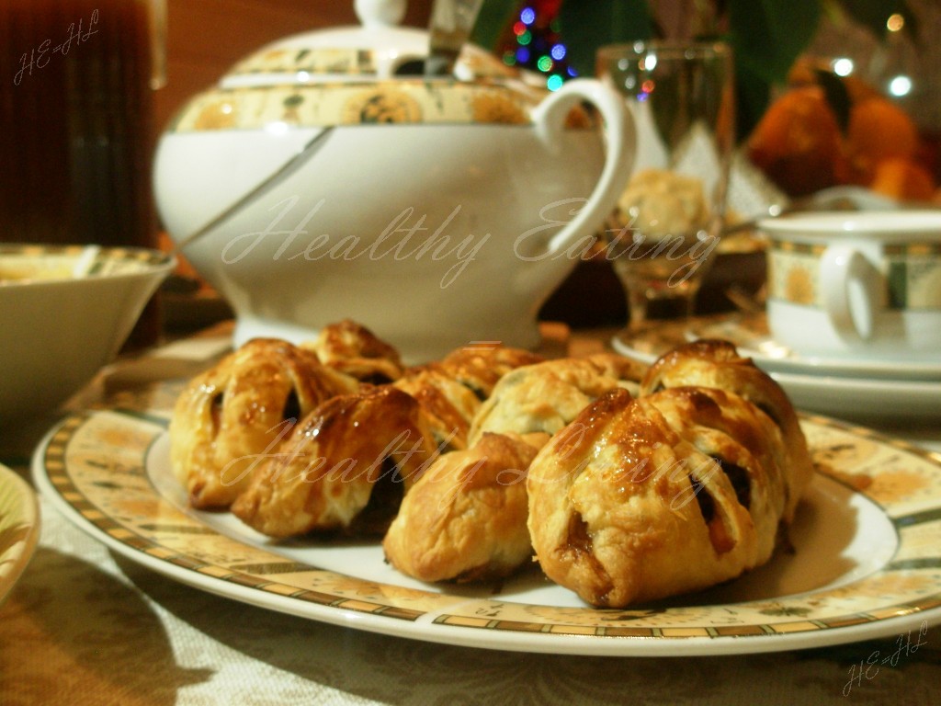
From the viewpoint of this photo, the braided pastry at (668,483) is 39.7 cm away.
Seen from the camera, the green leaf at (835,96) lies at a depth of 100.3 cm.
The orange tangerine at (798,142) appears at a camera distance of 102.7 cm.
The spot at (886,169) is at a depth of 124.9 cm.
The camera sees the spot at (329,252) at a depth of 58.3 cm.
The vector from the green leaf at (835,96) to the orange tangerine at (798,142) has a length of 4.1 cm.
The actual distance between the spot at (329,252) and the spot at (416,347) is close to 5.7 cm.
